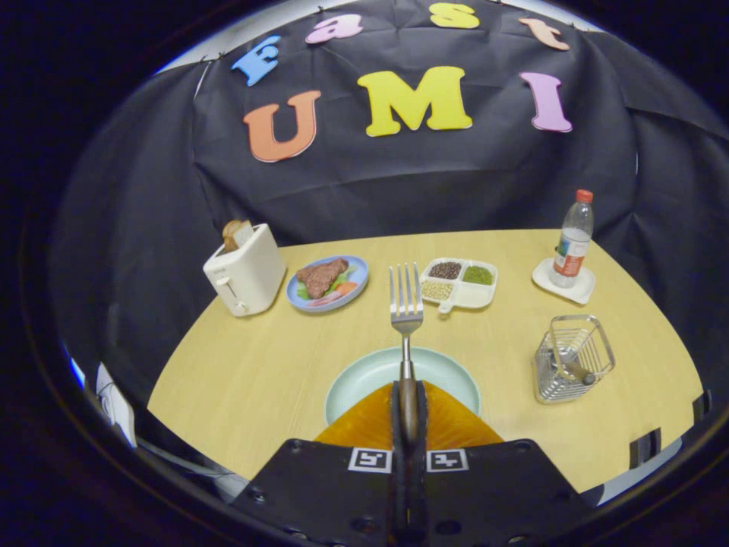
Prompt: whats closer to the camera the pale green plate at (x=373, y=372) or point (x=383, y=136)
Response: pale green plate at (x=373, y=372)

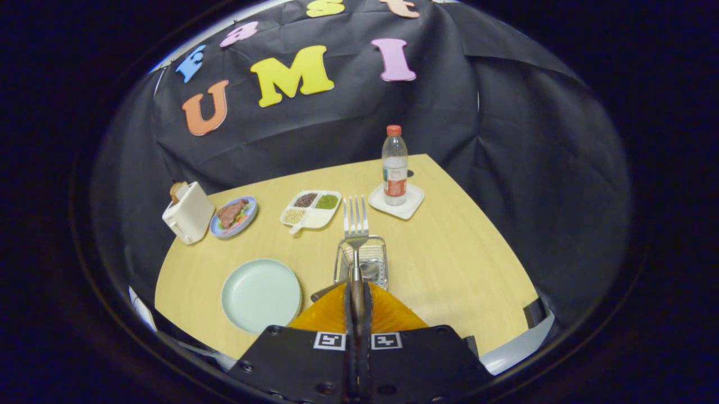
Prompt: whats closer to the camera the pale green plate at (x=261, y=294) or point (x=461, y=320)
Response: point (x=461, y=320)

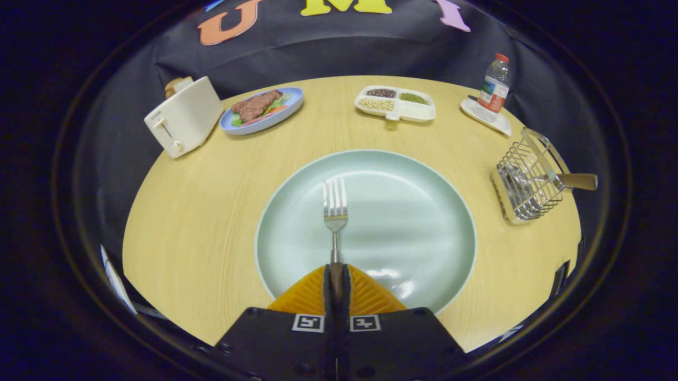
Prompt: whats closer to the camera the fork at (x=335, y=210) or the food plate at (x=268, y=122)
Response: fork

